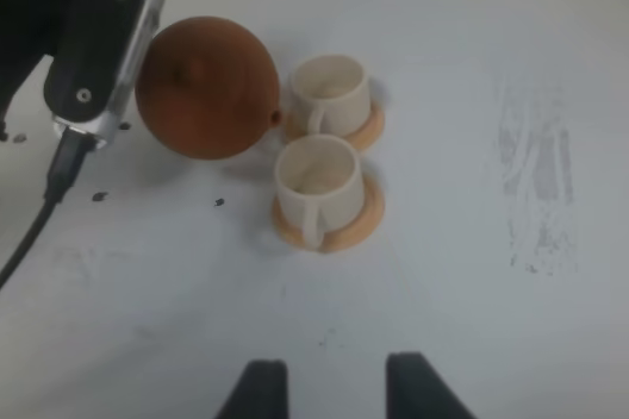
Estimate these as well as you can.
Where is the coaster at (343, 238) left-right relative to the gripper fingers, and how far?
0.9 in right.

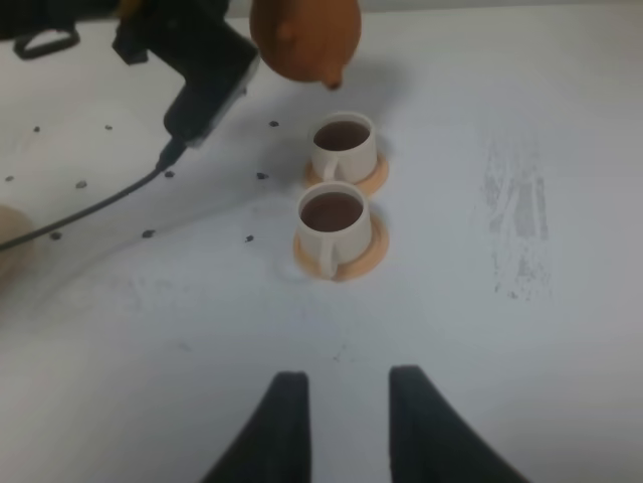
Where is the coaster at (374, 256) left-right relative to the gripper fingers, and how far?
1.5 in right.

